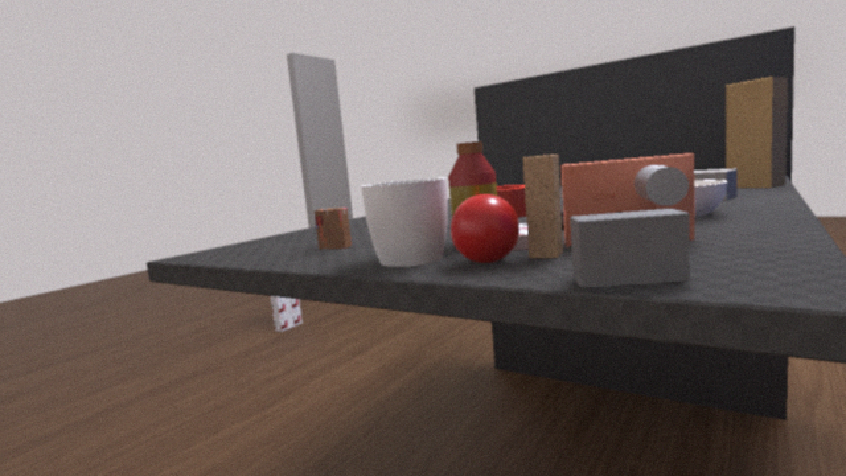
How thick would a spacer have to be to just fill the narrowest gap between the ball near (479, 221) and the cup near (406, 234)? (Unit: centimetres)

Around 1.6 cm.

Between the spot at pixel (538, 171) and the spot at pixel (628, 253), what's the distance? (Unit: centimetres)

Around 13.6 cm.

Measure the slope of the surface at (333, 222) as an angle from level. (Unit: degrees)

Around 90 degrees.

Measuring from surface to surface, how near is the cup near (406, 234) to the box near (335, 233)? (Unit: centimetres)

Around 10.4 cm.

